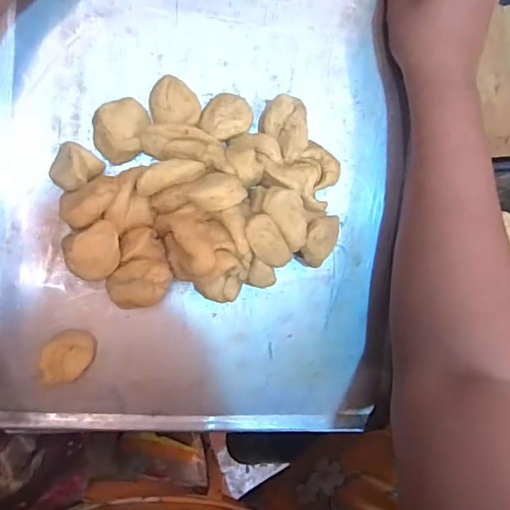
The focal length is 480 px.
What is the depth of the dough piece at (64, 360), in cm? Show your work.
Opposite edges: (40, 356), (94, 356)
Real span ≈ 3.9 cm
Apparent span = 94 − 40 = 54 px
Distance from the camera = focal length × real span ÷ apparent span = 480 × 3.9 ÷ 54 = 34.7 cm
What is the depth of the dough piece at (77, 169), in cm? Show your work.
Opposite edges: (61, 144), (102, 174)
Real span ≈ 3.5 cm
Apparent span = √((102 − 61)² + (174 − 144)²) = 51 px
Distance from the camera = focal length × real span ÷ apparent span = 480 × 3.5 ÷ 51 = 32.9 cm
